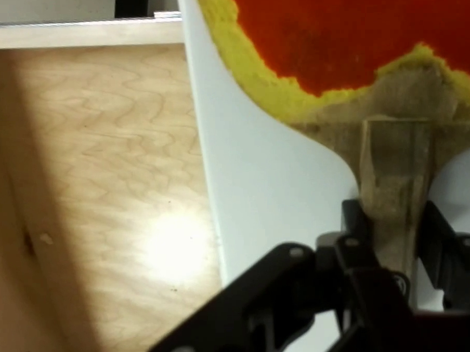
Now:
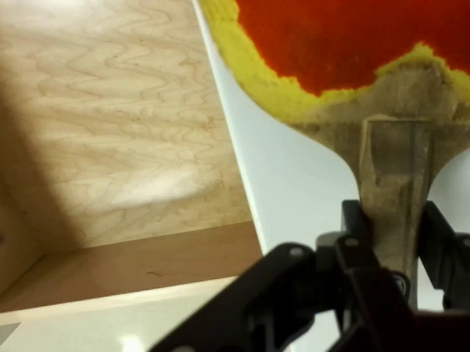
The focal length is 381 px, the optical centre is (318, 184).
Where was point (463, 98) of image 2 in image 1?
moved
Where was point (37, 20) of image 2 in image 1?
[112, 211]
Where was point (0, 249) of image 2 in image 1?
out of view
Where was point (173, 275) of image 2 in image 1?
out of view
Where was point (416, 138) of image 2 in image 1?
moved
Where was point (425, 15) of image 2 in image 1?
moved
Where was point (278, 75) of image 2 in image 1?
moved
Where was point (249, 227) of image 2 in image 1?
out of view
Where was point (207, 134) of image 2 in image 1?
hidden
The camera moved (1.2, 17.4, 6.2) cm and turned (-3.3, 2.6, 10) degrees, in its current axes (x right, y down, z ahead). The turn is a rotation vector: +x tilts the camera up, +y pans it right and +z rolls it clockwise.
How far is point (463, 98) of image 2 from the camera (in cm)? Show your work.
Match in image 1: it moved, so can't triangulate
Depth ≈ 13.5 cm
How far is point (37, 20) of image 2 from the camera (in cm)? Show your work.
Match in image 1: (112, 211)
Lens distortion: small
With the camera's turn undone = (112, 211) rotated by (3.3, -2.6, -10) degrees = (96, 227)
Shift in y = 227 - 20 = 207 px
Pixels from centre = 227 - 184 = 43 px
Depth = (focal length * move down - pixels from centre * move ahead) / shift = (381 * 17.4 - 43 * 6.2) / 207 = (6629.4 - 266.6) / 207 = 6362.8 / 207 = 30.7 cm
